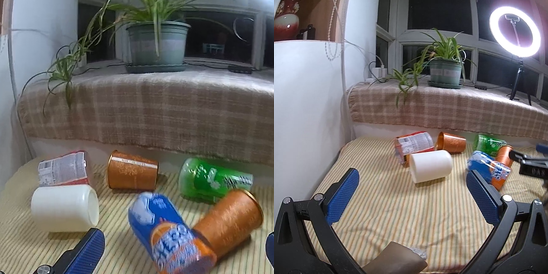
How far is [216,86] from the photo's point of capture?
0.906ft

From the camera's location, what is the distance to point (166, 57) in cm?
40.1

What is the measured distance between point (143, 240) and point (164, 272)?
52 millimetres

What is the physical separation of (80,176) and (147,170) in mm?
118

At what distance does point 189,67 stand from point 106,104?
24.2 cm

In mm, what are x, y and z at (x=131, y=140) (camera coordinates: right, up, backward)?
(-11, -7, -384)

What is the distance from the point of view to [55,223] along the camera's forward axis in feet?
0.810

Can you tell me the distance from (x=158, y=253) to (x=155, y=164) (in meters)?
0.174

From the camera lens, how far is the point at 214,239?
0.596 feet

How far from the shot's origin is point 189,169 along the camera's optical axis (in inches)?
11.53

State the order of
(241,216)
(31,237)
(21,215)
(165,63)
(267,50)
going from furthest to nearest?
(267,50)
(165,63)
(21,215)
(31,237)
(241,216)

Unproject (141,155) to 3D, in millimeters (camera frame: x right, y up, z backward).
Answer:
(10, -37, -391)

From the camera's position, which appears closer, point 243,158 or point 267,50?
point 243,158

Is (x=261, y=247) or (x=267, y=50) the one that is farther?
(x=267, y=50)

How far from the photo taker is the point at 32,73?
21.48 inches

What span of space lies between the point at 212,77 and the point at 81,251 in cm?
32.4

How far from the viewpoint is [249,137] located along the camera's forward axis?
27.9cm

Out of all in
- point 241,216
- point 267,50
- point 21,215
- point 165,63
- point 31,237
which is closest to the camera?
point 241,216

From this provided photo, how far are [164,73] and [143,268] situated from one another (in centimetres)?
33.0

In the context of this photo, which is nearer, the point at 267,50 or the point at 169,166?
the point at 169,166

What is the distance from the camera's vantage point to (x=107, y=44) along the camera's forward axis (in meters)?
1.034

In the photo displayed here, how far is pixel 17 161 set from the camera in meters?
0.533

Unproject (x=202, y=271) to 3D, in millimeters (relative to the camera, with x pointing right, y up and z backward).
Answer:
(66, -147, -166)
